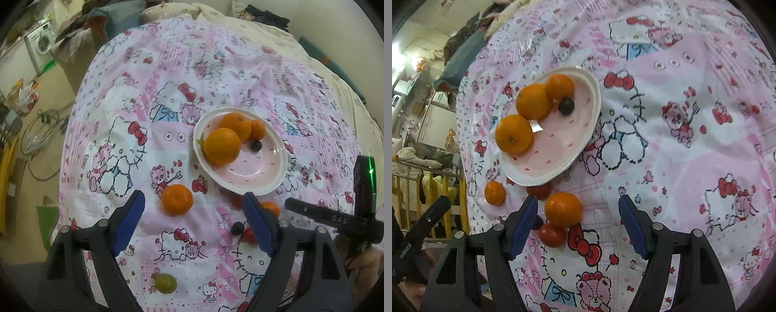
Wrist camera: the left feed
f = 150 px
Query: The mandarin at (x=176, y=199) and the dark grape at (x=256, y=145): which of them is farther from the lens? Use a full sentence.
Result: Checking the mandarin at (x=176, y=199) against the dark grape at (x=256, y=145), the farther from the camera turns out to be the dark grape.
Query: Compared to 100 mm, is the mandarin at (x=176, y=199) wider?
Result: No
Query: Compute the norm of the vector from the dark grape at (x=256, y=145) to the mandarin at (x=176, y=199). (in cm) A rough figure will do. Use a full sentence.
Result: The vector from the dark grape at (x=256, y=145) to the mandarin at (x=176, y=199) has a length of 20 cm.
